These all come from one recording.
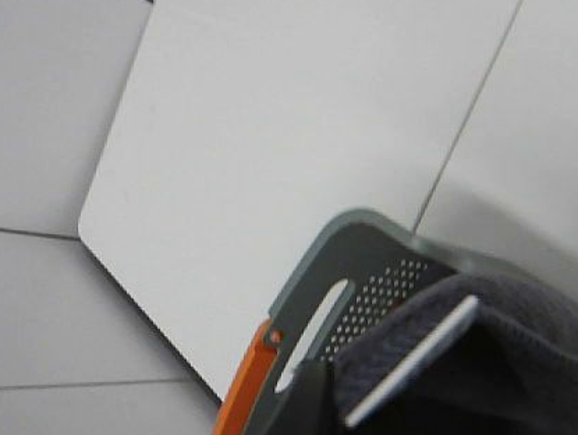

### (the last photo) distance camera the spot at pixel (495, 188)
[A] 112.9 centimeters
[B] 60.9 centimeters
[B]

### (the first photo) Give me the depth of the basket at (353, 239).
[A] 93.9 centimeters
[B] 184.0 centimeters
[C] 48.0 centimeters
[C]

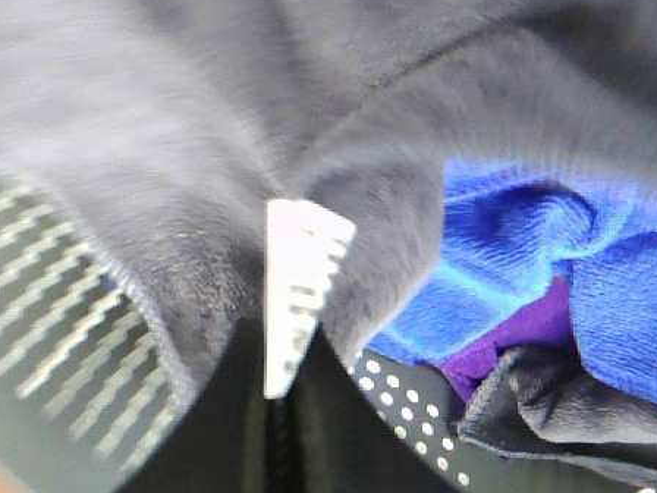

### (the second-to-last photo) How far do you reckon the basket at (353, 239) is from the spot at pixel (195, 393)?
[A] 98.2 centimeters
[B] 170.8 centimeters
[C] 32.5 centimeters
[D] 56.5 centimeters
[D]

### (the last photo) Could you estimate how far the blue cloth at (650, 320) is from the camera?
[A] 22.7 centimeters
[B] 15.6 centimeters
[A]

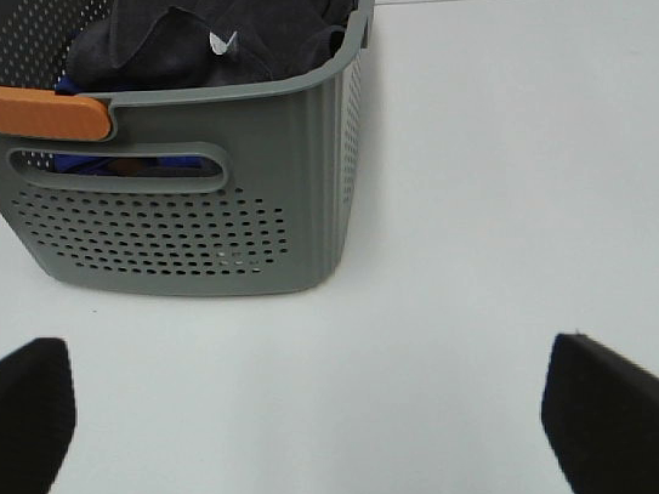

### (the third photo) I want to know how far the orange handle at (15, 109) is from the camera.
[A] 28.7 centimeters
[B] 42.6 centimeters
[A]

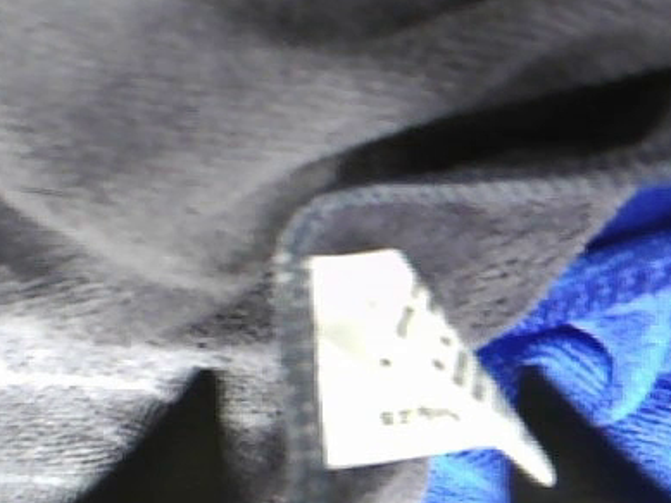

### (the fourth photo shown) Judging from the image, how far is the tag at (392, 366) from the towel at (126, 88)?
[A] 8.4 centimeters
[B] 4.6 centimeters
[B]

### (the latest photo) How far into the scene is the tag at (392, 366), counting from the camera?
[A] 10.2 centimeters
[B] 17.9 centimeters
[A]

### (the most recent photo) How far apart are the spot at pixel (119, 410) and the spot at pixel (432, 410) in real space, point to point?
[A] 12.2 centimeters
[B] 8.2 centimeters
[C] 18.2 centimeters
[B]

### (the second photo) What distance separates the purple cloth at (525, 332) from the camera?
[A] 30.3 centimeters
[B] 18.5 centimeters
[A]

